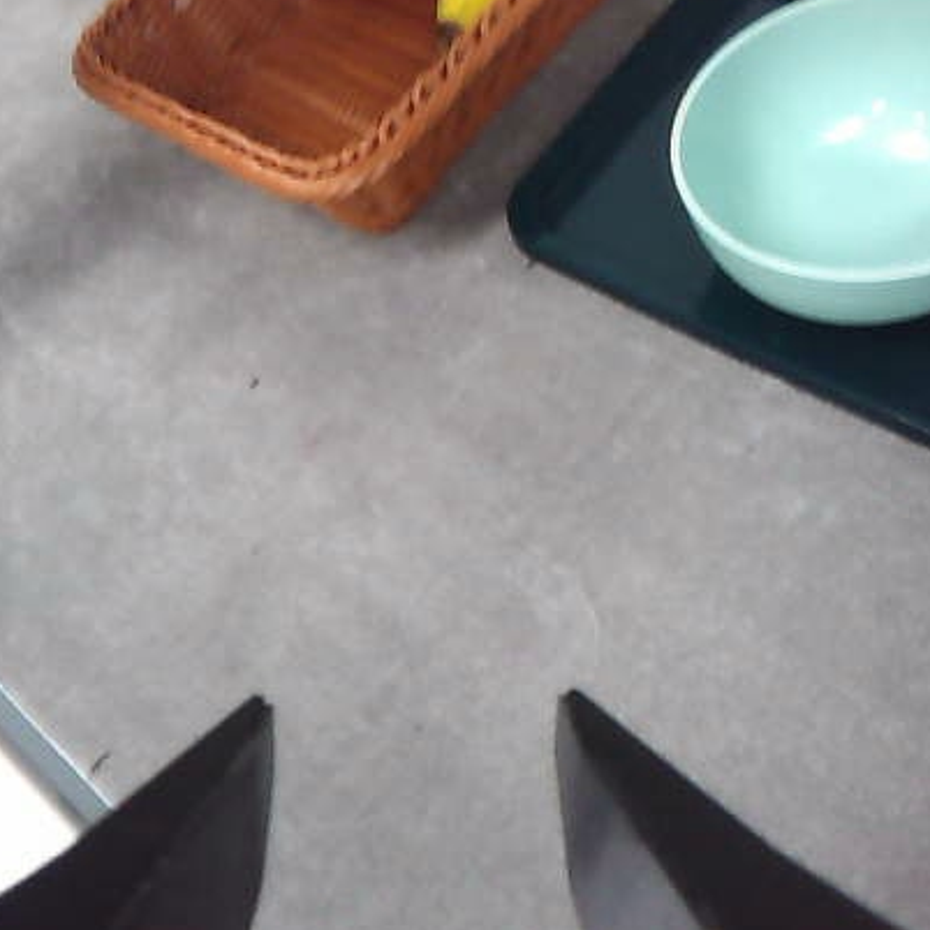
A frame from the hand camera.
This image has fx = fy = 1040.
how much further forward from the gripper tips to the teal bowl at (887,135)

29.1 centimeters

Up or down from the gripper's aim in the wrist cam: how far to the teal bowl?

up: 5.1 centimeters

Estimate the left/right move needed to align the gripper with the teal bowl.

right: 17.1 centimeters

